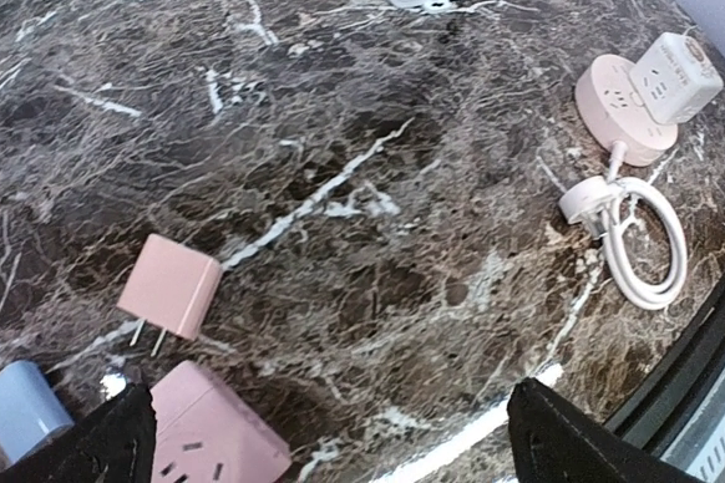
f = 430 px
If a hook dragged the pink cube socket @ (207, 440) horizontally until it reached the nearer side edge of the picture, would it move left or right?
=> left
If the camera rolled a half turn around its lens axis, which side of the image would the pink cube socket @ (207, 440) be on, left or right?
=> right
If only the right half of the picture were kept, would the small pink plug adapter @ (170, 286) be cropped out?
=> yes
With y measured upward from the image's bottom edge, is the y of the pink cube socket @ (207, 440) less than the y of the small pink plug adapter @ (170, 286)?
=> yes
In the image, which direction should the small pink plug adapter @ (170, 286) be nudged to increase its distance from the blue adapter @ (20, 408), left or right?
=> right
